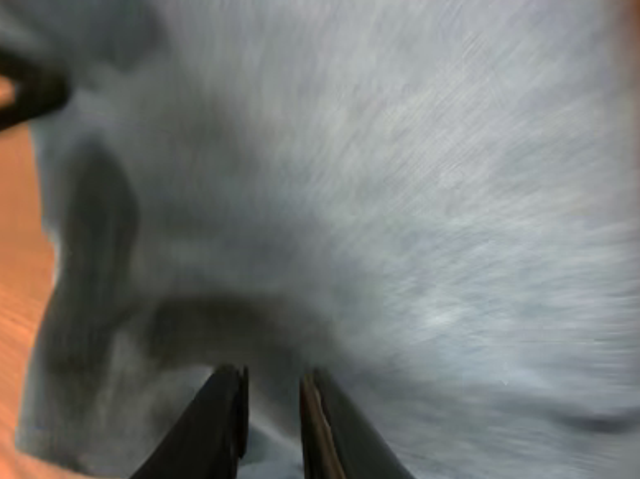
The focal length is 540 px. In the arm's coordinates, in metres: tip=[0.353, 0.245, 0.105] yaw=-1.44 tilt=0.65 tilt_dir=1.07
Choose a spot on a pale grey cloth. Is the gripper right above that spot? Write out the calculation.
Pale grey cloth: at (349, 160)
Spot straight below the gripper: (440, 274)
Gap right in the picture: about -0.036 m
Gap up in the picture: about 0.040 m
Picture right, in the arm's axes = (cos(yaw), sin(yaw)) = (cos(-1.44), sin(-1.44)) = (0.130, -0.991)
Picture up, in the arm's axes = (-sin(yaw), cos(yaw)) = (0.991, 0.130)
Move = gap right * picture right + gap up * picture up = -0.036 * (0.130, -0.991) + 0.040 * (0.991, 0.130) = (0.035, 0.041) m
New position = tip + move = (0.353, 0.245) + (0.035, 0.041) = (0.388, 0.286) m
Length of the move = sqrt(0.035^2 + 0.041^2) = 0.054 m
Lined up (within 0.02 m)? 0.054 >= 0.02, so no
